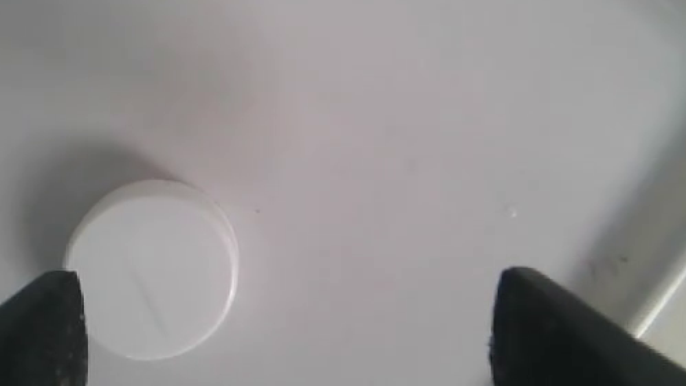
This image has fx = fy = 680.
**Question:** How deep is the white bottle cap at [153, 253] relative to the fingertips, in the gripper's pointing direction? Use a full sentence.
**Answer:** The approach-axis offset between the TCP and the white bottle cap at [153, 253] is 3.5 cm.

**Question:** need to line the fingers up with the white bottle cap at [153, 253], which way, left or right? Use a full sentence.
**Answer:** Compared with the jaws, the white bottle cap at [153, 253] is off to the left.

